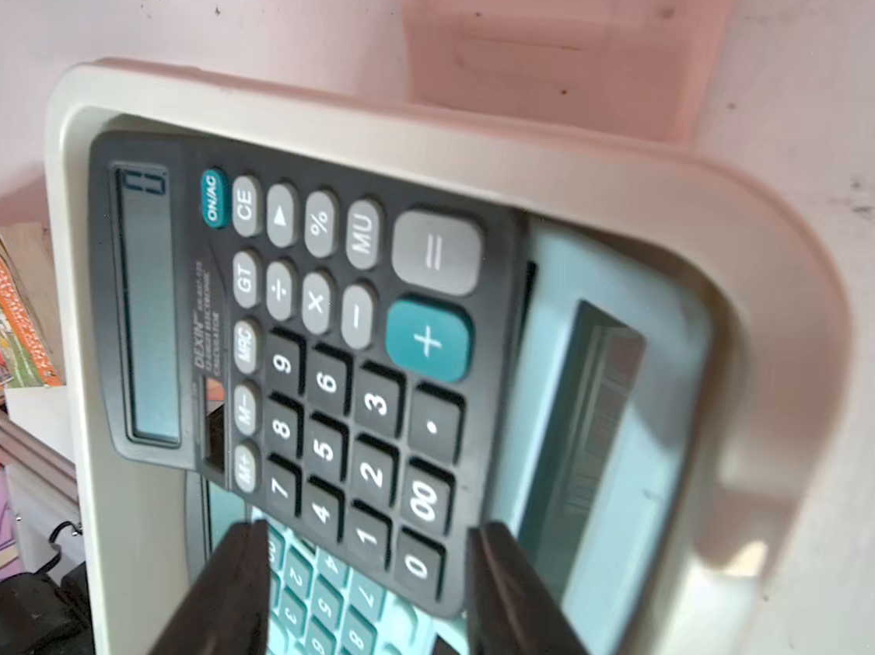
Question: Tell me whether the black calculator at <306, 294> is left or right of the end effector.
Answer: Left

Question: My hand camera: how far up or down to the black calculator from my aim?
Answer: Up by 0.4 in

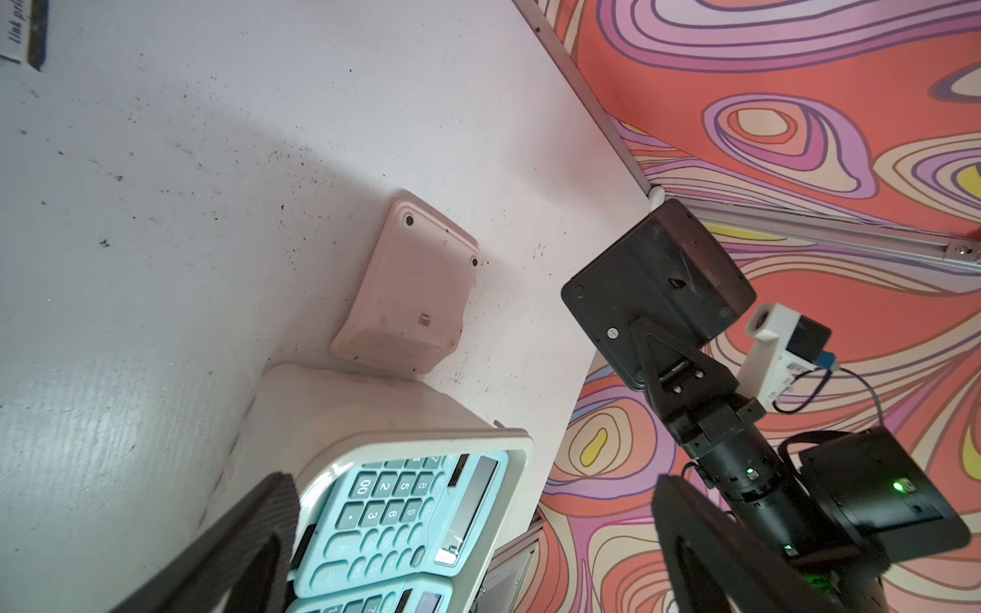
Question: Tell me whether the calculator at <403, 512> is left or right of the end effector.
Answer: Left

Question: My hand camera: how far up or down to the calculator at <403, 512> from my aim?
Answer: Down by 6.6 in

